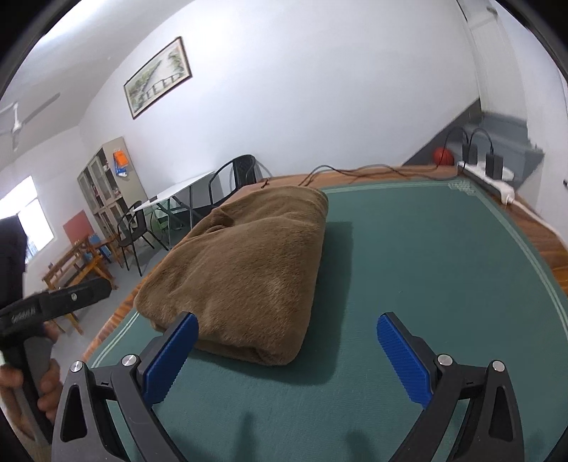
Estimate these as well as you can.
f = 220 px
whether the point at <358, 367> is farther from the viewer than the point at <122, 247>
nope
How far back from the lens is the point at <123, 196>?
approx. 2.40 m
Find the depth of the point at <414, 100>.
approx. 1.30 m
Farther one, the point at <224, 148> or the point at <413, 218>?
the point at <224, 148>
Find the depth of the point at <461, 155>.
approx. 1.22 m
